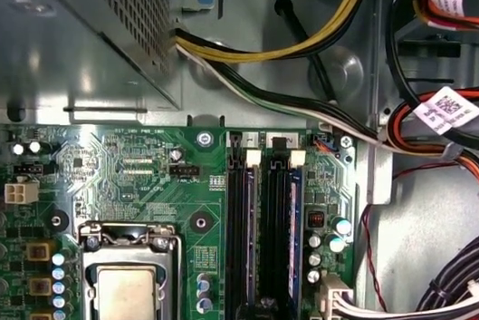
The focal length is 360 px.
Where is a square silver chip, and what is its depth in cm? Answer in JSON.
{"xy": [126, 302], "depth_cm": 18.4}
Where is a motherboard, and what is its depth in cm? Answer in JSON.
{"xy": [103, 246], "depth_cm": 18.3}
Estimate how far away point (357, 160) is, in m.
0.188
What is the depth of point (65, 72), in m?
0.103
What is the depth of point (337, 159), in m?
0.187
